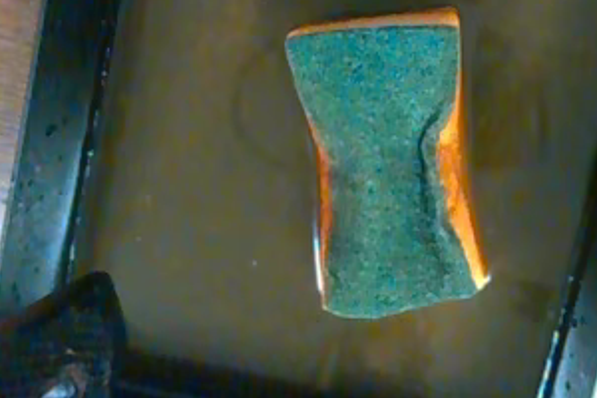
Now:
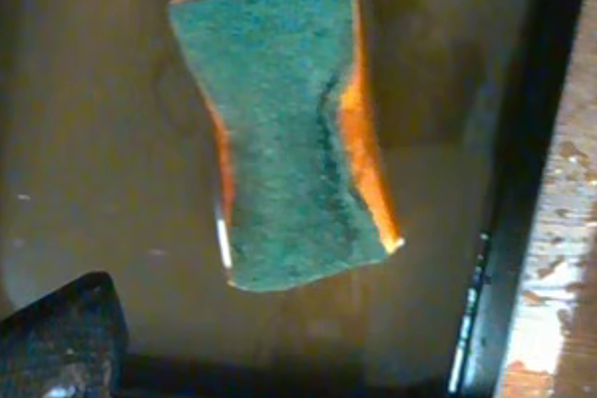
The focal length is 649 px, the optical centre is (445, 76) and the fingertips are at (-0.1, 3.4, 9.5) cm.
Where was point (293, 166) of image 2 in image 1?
[391, 198]
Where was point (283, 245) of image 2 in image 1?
[377, 274]
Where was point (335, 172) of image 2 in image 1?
[430, 206]
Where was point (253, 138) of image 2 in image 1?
[356, 168]
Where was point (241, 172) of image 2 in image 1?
[342, 200]
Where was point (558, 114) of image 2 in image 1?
out of view
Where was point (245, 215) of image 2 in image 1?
[343, 243]
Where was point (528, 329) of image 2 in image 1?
out of view
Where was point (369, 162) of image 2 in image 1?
[461, 198]
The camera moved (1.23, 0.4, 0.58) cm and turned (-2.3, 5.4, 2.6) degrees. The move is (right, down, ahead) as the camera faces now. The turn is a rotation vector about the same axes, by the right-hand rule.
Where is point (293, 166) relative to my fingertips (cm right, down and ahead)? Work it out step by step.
In image 1: (391, 198)
Lens distortion: small
Without the rotation = (391, 198) rotated by (2.3, -5.4, -2.6) degrees = (334, 176)
Disparity in x = 334 - 293 = 41 px
Pixels from centre = 334 - 445 = -111 px
Depth = (focal length * move right - pixels from centre * move ahead) / disparity = (649 * 1.23 - (-111) * 0.58) / 41 = (798.27 - (-64.38)) / 41 = 862.65 / 41 = 21.0 cm
Right of the camera = (x - centre x) * depth / focal length = (293 - 445) * 21.0 / 649 = -4.9 cm
Down from the camera = (y - centre y) * depth / focal length = (166 - 76) * 21.0 / 649 = 2.9 cm
From the fingertips = (right, down, depth) - fingertips = (-4.9, 2.9, 21.0) - (-0.1, 3.4, 9.5) = (-4.8, -0.5, 11.5) cm
Is that point where the fingertips would close? no
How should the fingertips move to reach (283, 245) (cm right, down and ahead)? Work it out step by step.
In image 1: (377, 274)
Lens distortion: small
Without the rotation = (377, 274) rotated by (2.3, -5.4, -2.6) degrees = (324, 253)
Disparity in x = 324 - 283 = 41 px
Pixels from centre = 324 - 445 = -121 px
Depth = (focal length * move right - pixels from centre * move ahead) / disparity = (649 * 1.23 - (-121) * 0.58) / 41 = (798.27 - (-70.18)) / 41 = 868.45 / 41 = 21.2 cm
Right of the camera = (x - centre x) * depth / focal length = (283 - 445) * 21.2 / 649 = -5.3 cm
Down from the camera = (y - centre y) * depth / focal length = (245 - 76) * 21.2 / 649 = 5.5 cm
From the fingertips = (right, down, depth) - fingertips = (-5.3, 5.5, 21.2) - (-0.1, 3.4, 9.5) = (-5.2, 2.1, 11.7) cm
Is that point where the fingertips would close? no
